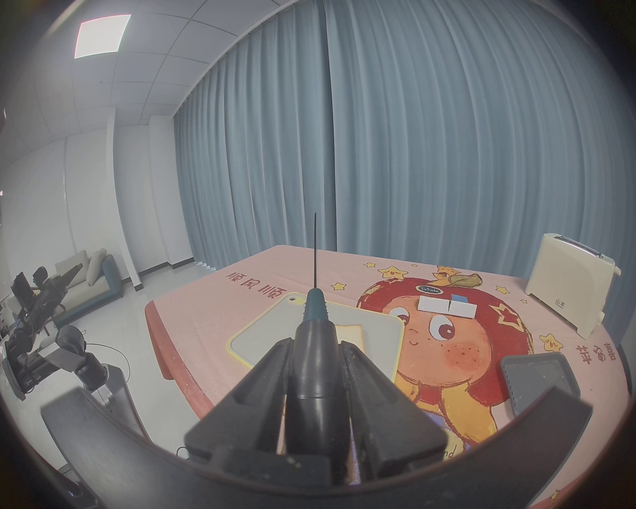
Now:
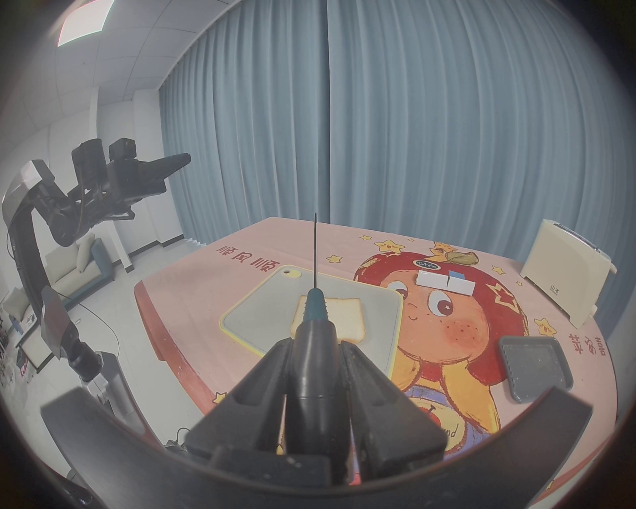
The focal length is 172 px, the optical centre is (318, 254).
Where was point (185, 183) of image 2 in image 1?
[198, 208]
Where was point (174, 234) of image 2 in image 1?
[185, 257]
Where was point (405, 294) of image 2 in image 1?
[407, 320]
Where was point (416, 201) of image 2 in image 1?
[420, 226]
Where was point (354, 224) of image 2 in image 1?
[360, 252]
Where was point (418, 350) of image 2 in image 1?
[417, 374]
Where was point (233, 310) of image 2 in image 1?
[240, 334]
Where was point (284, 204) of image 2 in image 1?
[292, 233]
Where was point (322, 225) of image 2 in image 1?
[328, 252]
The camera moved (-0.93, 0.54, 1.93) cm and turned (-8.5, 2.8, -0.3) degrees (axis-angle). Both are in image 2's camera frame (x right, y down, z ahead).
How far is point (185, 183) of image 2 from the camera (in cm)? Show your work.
Same point in image 1: (198, 208)
Lens distortion: too large to triangulate
Depth ~ 196.8 cm
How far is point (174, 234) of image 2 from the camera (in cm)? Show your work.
Same point in image 1: (185, 257)
Lens distortion: too large to triangulate
Depth ~ 265.9 cm
